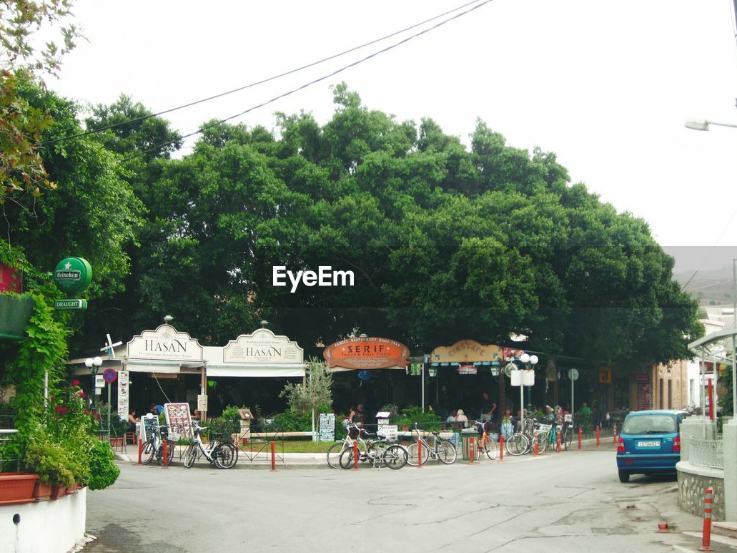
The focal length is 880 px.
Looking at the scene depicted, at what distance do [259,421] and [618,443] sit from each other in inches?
593

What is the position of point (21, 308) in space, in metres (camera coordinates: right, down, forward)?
(-4.47, 0.41, 11.49)

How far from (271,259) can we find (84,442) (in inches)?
1036

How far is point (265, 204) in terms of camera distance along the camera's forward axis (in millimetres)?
39156

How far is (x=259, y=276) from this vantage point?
3966 centimetres

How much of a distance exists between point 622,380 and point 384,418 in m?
29.0

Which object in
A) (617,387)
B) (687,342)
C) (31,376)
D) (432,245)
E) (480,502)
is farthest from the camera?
(617,387)

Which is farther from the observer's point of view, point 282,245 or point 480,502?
point 282,245

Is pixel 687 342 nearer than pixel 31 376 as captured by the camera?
No

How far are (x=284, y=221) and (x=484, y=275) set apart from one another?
921 cm

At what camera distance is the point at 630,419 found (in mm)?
20417

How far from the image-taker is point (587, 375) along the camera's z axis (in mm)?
45420

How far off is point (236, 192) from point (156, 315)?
22.1ft

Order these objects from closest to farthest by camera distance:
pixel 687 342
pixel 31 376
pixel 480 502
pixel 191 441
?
pixel 31 376 < pixel 480 502 < pixel 191 441 < pixel 687 342

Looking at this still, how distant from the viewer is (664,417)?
20119 mm

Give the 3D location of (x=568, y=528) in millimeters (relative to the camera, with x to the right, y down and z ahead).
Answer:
(3066, 3853, 13444)

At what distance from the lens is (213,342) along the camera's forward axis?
135 ft

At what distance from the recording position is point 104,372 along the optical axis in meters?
30.6

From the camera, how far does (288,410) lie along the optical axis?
104ft

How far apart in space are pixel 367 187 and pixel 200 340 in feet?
34.3

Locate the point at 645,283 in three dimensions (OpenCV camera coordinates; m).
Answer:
(11.94, 0.31, 37.72)

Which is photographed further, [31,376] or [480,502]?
[480,502]

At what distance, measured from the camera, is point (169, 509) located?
15.6 metres
